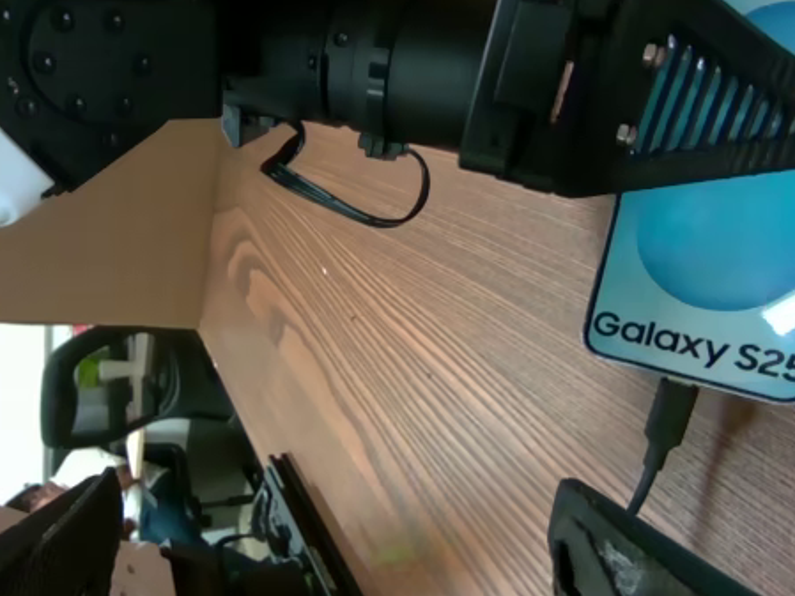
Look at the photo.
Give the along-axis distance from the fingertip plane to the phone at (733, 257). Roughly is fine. about 0.11m
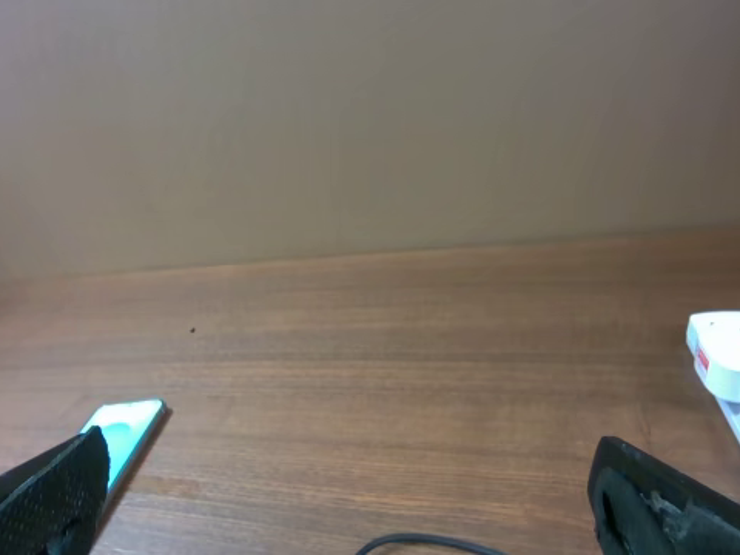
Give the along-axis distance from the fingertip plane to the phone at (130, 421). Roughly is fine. about 0.26m
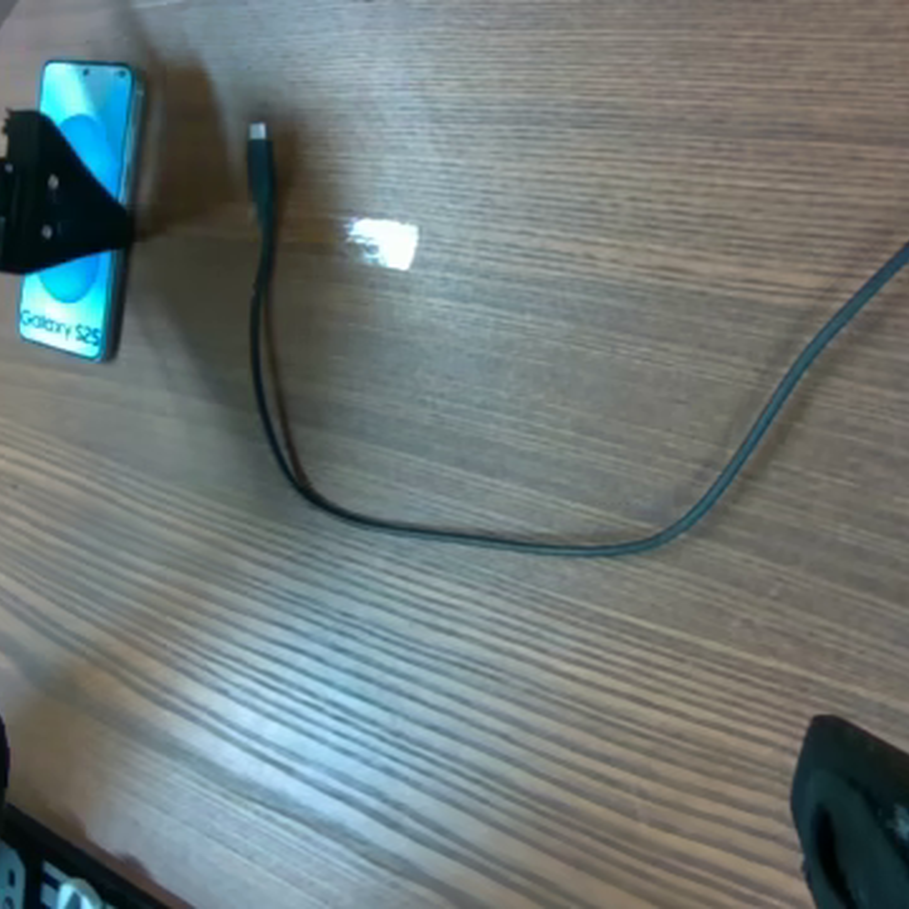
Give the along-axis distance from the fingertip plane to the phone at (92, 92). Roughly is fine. about 0.36m
